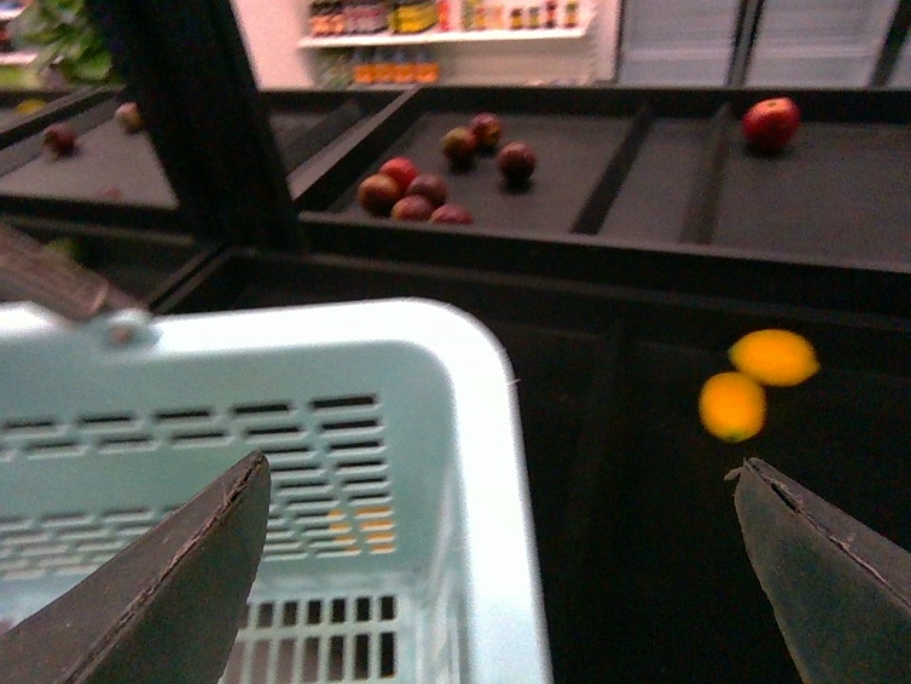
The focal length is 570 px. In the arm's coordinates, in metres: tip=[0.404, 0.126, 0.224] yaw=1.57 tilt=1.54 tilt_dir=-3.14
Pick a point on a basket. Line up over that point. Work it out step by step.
Basket: pixel (396, 576)
Where the gripper would land: (516, 658)
Offset right in the picture: about -0.065 m
Offset up in the picture: about 0.132 m
Picture right, in the arm's axes = (cos(yaw), sin(yaw)) = (cos(1.57), sin(1.57)) = (0.001, 1.000)
Picture up, in the arm's axes = (-sin(yaw), cos(yaw)) = (-1.000, 0.001)
Move = offset right * picture right + offset up * picture up = -0.065 * (0.001, 1.000) + 0.132 * (-1.000, 0.001) = (-0.132, -0.065) m
New position = tip + move = (0.404, 0.126) + (-0.132, -0.065) = (0.272, 0.061) m
Distance to move = sqrt((-0.132)^2 + (-0.065)^2) = 0.147 m
Lined up already (within 0.02 m)? 0.147 >= 0.02, so no
